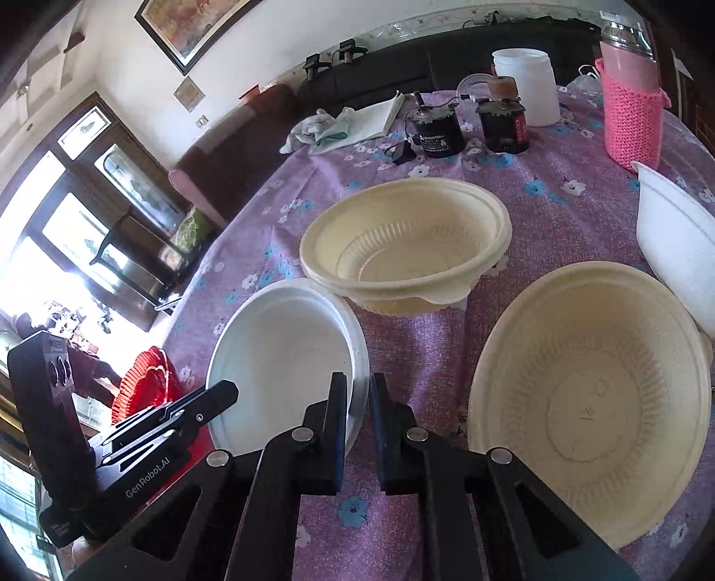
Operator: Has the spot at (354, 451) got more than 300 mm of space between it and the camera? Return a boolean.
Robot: false
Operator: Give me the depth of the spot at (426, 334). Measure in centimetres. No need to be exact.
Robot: 19 cm
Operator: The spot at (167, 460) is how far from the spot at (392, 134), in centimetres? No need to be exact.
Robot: 50 cm
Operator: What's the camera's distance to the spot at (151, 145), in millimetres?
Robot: 2121 mm
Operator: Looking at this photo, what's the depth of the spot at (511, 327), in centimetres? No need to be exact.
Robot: 12 cm
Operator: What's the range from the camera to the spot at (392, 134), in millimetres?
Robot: 392 mm
